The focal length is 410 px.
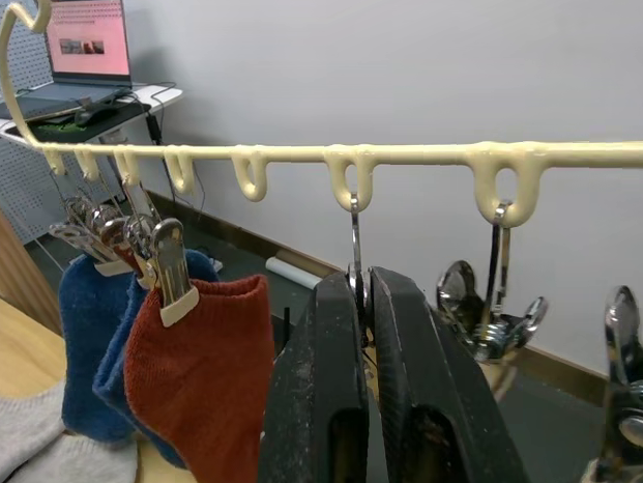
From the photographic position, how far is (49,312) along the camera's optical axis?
50.2 centimetres

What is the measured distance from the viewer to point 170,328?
19.0cm

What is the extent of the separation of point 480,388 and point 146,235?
0.489 feet

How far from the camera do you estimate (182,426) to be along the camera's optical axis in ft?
0.722

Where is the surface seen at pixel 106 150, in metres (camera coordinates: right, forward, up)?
(-0.092, 0.171, 0.039)

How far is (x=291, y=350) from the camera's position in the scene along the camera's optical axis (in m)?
0.074

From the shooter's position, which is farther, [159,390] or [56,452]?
[56,452]

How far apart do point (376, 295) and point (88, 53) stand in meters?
1.442

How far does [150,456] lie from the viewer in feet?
1.007

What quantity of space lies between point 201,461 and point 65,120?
3.401 feet

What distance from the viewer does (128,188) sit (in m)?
0.174

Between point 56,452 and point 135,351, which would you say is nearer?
point 135,351

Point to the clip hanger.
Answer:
(407, 154)

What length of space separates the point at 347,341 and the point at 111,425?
28.9 cm

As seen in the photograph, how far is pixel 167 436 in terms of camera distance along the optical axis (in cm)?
21.5

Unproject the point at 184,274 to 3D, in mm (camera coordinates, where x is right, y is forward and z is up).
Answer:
(-63, 186, -15)

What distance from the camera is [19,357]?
0.396 m
